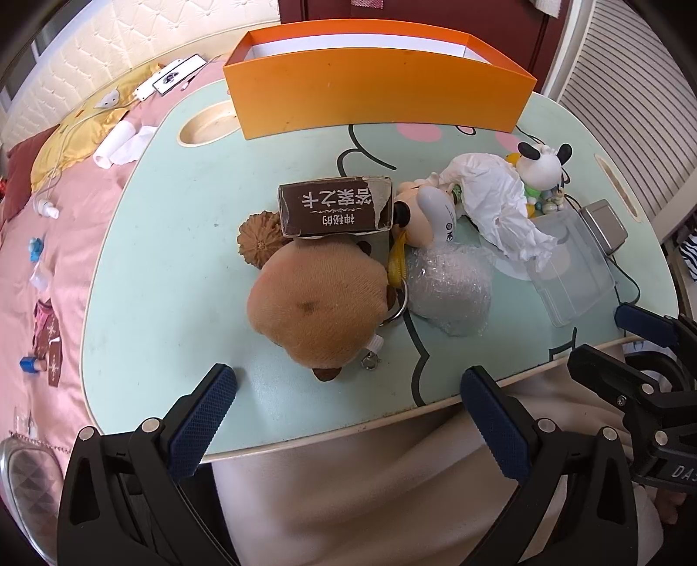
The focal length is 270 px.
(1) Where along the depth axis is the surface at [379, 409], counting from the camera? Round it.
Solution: Approximately 11 centimetres
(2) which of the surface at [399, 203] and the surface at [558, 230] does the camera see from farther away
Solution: The surface at [558, 230]
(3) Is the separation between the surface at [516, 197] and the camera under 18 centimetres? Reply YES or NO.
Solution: YES
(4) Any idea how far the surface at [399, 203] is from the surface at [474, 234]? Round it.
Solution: Approximately 6 centimetres
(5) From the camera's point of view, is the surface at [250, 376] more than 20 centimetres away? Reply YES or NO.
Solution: NO
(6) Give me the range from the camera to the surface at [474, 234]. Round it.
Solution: Approximately 14 centimetres
